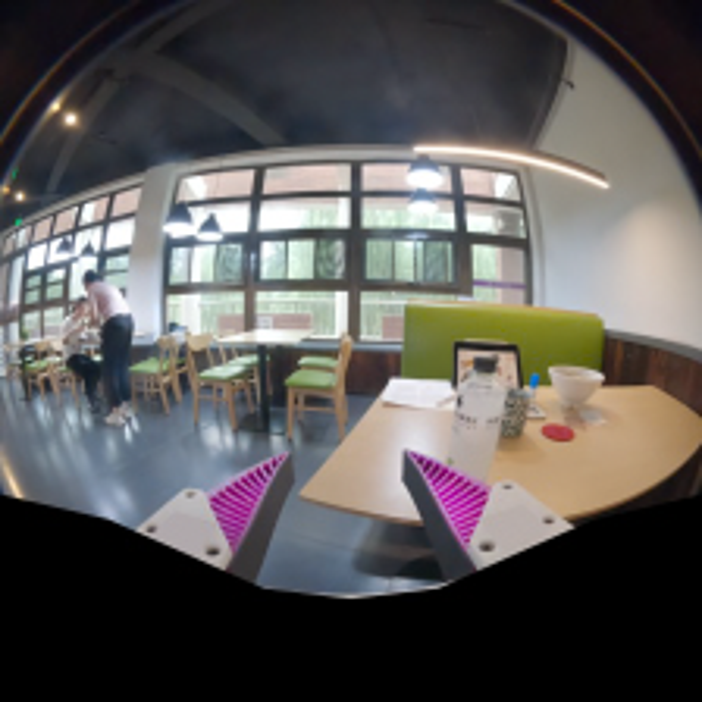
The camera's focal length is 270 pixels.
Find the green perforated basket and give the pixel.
Not found.

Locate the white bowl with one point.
(575, 390)

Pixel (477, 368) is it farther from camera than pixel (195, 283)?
No.

